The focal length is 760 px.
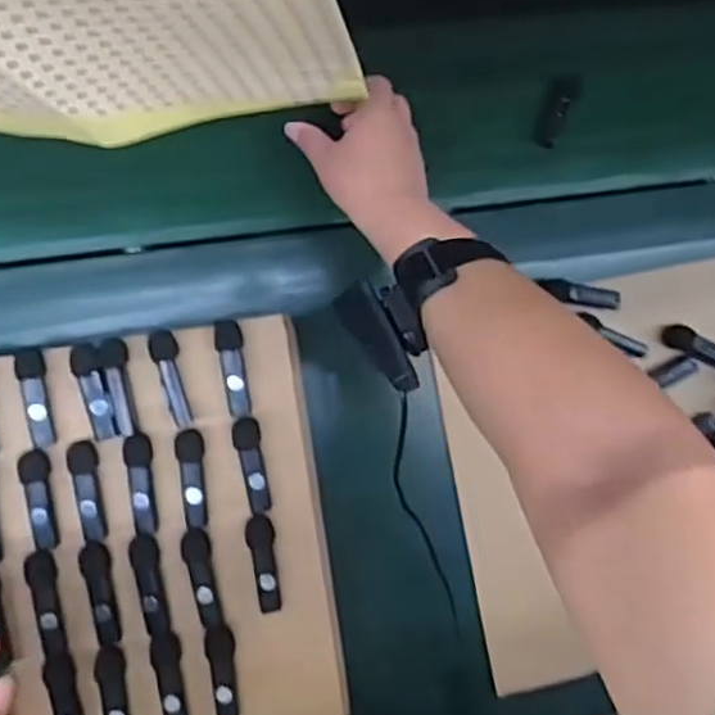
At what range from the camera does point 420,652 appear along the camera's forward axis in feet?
2.177

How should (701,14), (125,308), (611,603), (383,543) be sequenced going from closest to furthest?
(611,603) → (125,308) → (383,543) → (701,14)

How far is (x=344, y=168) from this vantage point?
50.8 centimetres

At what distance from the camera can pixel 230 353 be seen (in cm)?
51.8

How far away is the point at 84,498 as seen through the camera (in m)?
0.499

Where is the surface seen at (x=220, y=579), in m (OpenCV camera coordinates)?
(-0.095, 0.148, 0.525)

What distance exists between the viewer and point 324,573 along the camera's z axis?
0.565 m

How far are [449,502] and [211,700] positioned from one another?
0.224 metres

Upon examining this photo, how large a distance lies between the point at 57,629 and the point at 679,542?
38.2 centimetres

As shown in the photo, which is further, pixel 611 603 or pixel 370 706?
pixel 370 706

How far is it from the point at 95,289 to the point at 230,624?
0.858ft

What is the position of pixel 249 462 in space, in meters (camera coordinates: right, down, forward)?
(-0.075, 0.070, 0.522)

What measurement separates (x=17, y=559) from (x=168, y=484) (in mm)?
107

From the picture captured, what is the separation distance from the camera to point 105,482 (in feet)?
1.656

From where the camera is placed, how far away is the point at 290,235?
56.6cm

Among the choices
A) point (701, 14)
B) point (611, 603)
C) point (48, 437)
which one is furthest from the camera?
point (701, 14)

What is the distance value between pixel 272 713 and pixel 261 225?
34.0 centimetres

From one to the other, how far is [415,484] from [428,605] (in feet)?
0.331

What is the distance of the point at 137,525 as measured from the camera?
0.506 meters

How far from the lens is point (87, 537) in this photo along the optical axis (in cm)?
50.1

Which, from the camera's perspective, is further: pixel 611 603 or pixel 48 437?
pixel 48 437

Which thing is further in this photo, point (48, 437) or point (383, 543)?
point (383, 543)

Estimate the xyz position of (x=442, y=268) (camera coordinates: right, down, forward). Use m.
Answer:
(0.047, -0.052, 0.435)
